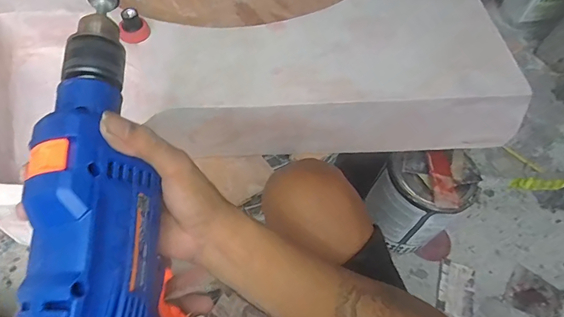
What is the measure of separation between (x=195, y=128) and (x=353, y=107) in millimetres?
233

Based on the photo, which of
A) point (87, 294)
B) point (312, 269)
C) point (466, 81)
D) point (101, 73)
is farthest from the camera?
point (466, 81)

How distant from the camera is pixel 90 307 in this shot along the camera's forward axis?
0.684ft

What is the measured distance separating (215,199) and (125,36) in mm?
413

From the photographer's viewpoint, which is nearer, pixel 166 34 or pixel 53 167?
pixel 53 167

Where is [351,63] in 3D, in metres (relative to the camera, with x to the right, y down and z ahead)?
(0.097, -0.139, 0.610)

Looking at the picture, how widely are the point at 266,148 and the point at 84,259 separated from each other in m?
0.471

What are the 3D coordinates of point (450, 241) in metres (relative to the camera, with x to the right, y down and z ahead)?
(0.356, 0.178, 0.924)

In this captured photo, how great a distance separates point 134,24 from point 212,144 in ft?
0.716

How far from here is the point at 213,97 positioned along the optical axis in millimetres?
563

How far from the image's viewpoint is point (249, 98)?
57.8cm

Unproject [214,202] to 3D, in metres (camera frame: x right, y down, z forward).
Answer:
(-0.051, 0.032, 0.296)

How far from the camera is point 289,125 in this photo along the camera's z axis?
2.064ft

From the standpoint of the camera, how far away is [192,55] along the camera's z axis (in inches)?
23.82

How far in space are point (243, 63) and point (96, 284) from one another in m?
0.453

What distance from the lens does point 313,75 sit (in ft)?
1.993

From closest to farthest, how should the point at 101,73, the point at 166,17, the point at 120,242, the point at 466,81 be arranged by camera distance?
the point at 120,242 < the point at 101,73 < the point at 466,81 < the point at 166,17

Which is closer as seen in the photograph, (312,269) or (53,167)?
(53,167)

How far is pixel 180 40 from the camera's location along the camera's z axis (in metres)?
0.618

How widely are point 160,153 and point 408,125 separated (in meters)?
0.488

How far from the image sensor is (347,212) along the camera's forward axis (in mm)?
407

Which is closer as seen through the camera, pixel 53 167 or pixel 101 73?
pixel 53 167

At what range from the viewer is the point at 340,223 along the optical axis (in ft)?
1.305
